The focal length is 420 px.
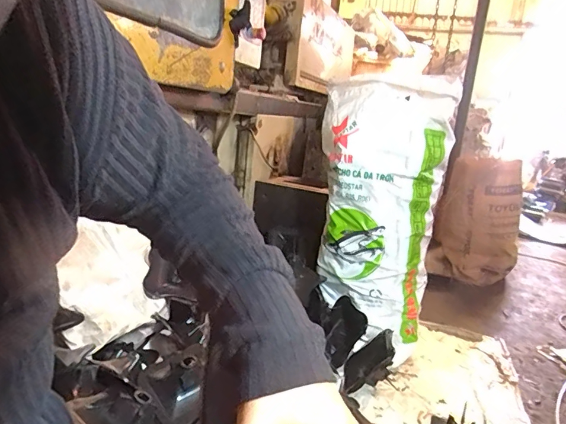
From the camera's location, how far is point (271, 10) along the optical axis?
224.3 cm

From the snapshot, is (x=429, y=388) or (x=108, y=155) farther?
(x=429, y=388)

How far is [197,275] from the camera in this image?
13.14 inches

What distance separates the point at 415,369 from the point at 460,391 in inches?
5.58

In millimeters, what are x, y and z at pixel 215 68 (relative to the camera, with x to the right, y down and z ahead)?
(-205, -441, 1312)

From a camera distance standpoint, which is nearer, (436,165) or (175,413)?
(175,413)

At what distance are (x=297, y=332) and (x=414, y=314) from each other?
1.167 m

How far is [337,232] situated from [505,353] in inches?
28.58

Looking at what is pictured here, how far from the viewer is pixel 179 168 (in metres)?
0.344

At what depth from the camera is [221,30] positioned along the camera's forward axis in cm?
130.4

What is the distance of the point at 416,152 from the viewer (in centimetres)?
120.5

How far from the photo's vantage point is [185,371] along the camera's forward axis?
926 millimetres

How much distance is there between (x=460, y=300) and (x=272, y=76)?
58.70 inches

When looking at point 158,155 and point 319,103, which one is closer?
point 158,155

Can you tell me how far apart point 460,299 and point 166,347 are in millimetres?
1230

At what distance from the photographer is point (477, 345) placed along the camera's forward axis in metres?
1.428

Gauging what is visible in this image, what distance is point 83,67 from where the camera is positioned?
22.1 centimetres

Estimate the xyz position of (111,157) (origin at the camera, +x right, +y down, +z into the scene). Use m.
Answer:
(-0.101, -0.032, 0.259)

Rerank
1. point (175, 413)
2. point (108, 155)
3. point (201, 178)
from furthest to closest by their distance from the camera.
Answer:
point (175, 413), point (201, 178), point (108, 155)

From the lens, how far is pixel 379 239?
1.251 metres

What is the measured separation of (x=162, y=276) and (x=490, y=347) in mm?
1116

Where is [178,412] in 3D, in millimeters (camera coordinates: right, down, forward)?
(-220, 424, 910)

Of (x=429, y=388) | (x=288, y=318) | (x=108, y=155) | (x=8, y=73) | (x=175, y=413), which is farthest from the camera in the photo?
(x=429, y=388)
